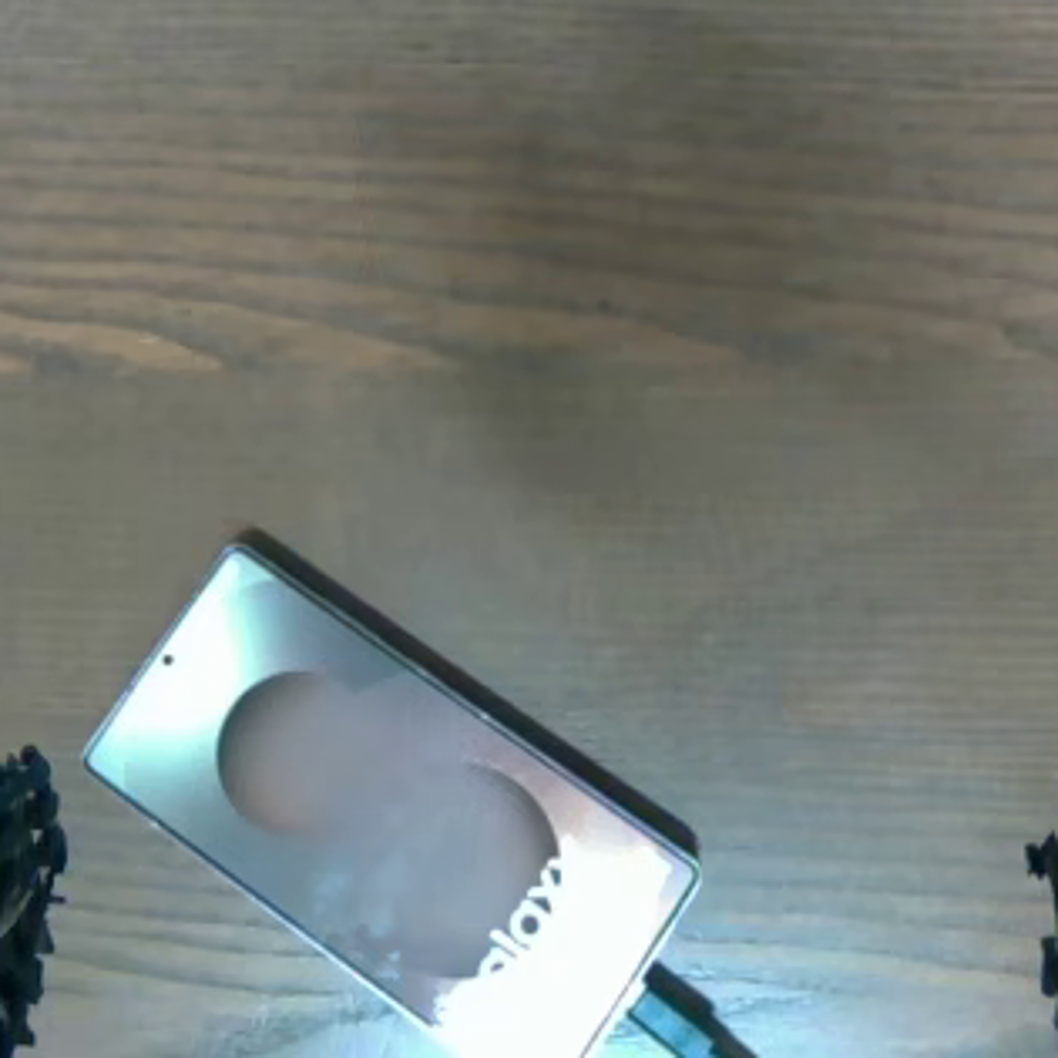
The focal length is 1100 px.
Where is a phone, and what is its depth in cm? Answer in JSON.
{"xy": [387, 807], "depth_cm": 30.1}
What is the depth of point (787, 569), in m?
0.320
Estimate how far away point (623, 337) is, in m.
0.335
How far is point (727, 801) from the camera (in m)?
0.308
